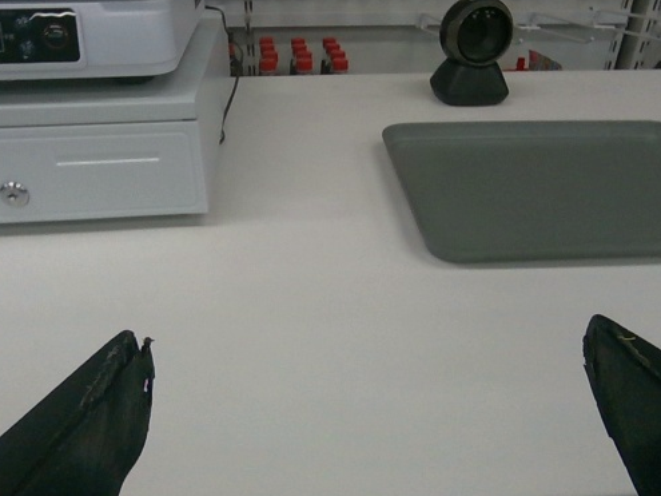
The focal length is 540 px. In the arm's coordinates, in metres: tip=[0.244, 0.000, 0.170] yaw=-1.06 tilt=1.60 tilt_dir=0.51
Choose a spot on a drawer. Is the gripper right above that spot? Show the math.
Drawer: at (35, 90)
Going straight down, the gripper lands: below the picture
Error right in the picture ≈ -0.222 m
Error up in the picture ≈ 0.344 m
Picture right, in the arm's axes = (cos(yaw), sin(yaw)) = (cos(-1.06), sin(-1.06)) = (0.489, -0.872)
Picture up, in the arm's axes = (-sin(yaw), cos(yaw)) = (0.872, 0.489)
Move = error right × picture right + error up × picture up = -0.222 × (0.489, -0.872) + 0.344 × (0.872, 0.489) = (0.191, 0.362) m
Target = tip + move = (0.244, 0.000) + (0.191, 0.362) = (0.435, 0.362) m
Length of the move = √(0.191² + 0.362²) = 0.409 m
Lined up (within 0.02 m)? 0.409 ≥ 0.02, so no
